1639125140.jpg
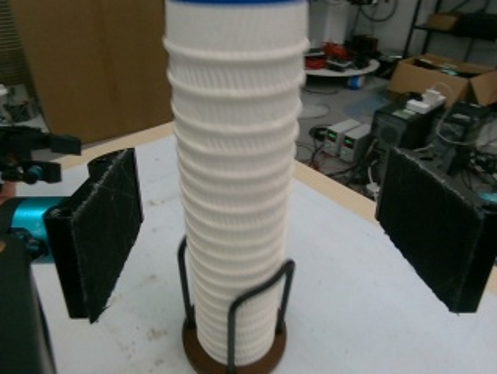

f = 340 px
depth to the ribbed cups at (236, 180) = 191 millimeters
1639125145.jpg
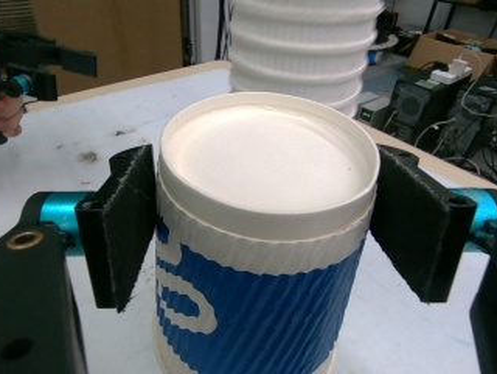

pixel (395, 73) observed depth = 2641 millimeters
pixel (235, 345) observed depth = 91 millimeters
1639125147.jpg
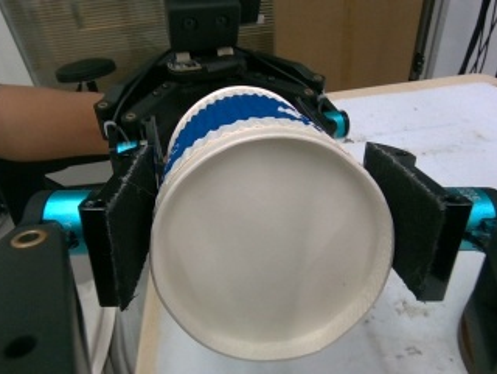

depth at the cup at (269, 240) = 79 millimeters
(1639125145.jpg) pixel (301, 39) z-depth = 154 millimeters
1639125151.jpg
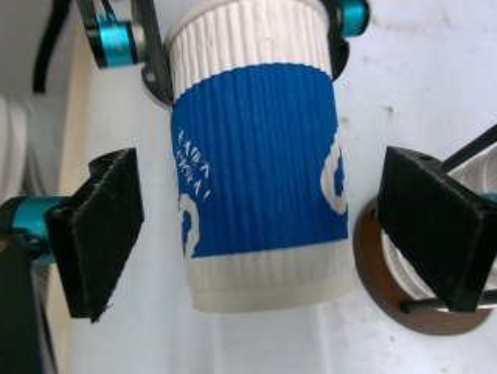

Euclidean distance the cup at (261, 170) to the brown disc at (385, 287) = 165 millimeters
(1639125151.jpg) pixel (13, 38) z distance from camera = 986 millimeters
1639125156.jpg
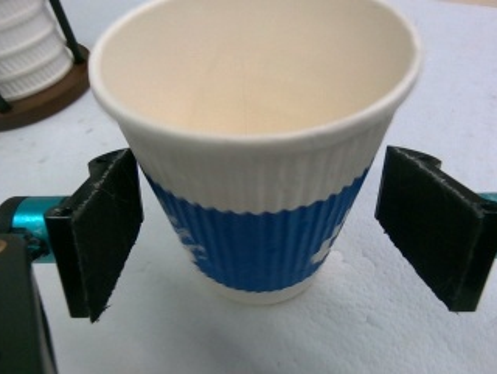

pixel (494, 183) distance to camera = 166 millimeters
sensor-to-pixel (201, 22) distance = 105 millimeters
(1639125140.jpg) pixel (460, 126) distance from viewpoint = 1548 millimeters
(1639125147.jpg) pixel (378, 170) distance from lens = 97 millimeters
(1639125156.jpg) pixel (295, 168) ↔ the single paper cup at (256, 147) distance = 12 millimeters
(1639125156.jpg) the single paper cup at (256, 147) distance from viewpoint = 62 millimeters
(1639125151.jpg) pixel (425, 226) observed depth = 91 millimeters
